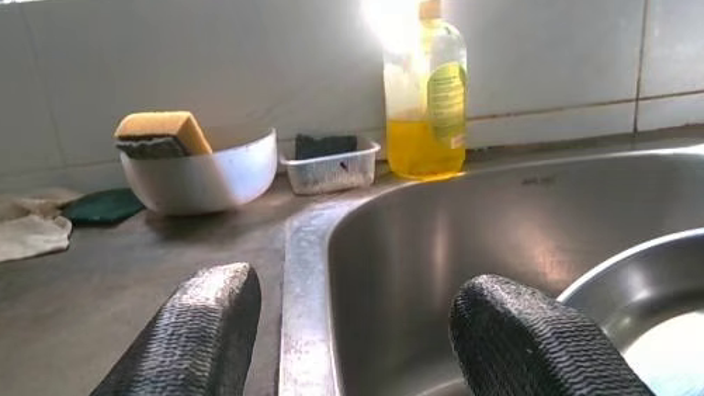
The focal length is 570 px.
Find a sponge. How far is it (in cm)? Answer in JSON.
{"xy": [142, 132], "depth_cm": 45.7}
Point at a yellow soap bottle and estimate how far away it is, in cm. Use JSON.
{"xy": [423, 73], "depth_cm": 49.7}
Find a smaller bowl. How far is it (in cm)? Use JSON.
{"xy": [203, 183], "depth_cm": 47.1}
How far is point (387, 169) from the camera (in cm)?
56.0
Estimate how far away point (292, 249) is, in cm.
40.2
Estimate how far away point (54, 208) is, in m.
0.544
